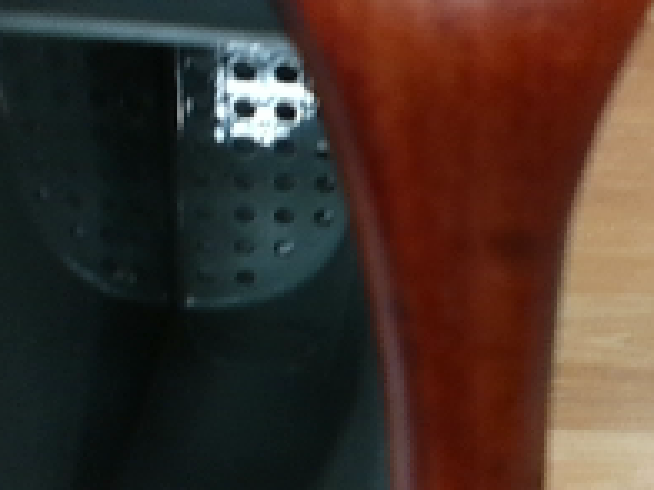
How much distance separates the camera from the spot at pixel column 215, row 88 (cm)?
19.7
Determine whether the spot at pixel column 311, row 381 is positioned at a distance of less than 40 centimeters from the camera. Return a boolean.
true
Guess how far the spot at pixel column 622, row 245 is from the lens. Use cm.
27.8
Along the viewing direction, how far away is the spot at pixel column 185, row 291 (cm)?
21.9
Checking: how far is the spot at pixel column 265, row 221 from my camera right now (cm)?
21.1
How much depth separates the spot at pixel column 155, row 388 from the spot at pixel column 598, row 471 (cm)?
12.0
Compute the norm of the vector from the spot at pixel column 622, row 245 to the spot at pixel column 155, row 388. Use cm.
14.0
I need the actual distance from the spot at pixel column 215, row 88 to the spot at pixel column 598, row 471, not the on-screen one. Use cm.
19.7
